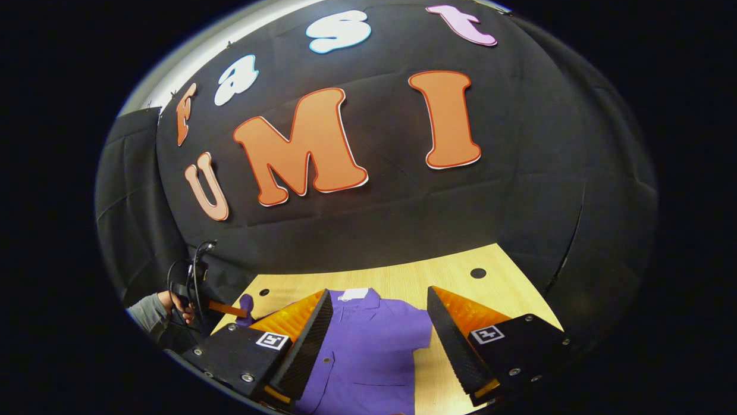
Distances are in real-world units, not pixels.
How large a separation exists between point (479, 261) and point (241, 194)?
857mm

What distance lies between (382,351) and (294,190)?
0.531m

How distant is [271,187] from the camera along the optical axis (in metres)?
0.513

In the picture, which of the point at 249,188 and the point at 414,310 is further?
the point at 249,188

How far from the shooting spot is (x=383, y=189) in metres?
0.507

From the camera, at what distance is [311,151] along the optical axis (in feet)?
1.486

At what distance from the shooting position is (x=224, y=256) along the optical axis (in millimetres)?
707

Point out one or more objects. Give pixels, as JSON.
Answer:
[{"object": "purple cuff", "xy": [246, 302]}]

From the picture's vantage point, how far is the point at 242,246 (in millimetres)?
667

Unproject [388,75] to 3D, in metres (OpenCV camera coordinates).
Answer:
(0.045, -0.349, 0.341)

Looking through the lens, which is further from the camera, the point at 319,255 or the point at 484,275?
the point at 319,255

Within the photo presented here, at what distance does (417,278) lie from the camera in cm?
59.0

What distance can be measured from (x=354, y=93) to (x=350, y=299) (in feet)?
2.157

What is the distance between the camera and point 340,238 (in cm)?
61.5

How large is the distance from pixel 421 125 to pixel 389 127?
7.7cm

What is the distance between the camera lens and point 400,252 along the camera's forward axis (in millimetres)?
646

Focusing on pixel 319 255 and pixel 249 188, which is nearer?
pixel 249 188

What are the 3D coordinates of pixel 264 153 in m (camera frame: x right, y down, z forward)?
(-0.290, -0.173, 0.460)
